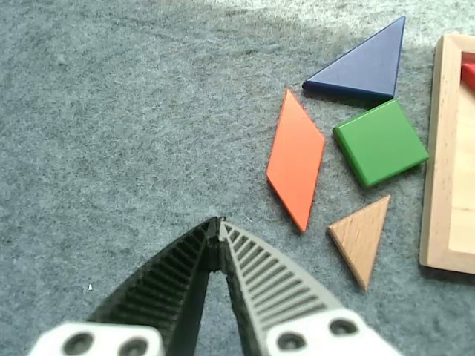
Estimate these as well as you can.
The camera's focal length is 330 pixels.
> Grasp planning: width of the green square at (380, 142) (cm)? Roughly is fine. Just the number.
4
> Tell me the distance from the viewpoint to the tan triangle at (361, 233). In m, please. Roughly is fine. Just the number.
0.16
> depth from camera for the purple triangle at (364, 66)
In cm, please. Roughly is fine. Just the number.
18
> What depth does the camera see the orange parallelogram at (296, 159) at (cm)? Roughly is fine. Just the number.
17
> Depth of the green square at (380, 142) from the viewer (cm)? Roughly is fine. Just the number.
17
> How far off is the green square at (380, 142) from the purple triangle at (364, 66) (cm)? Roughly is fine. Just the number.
4
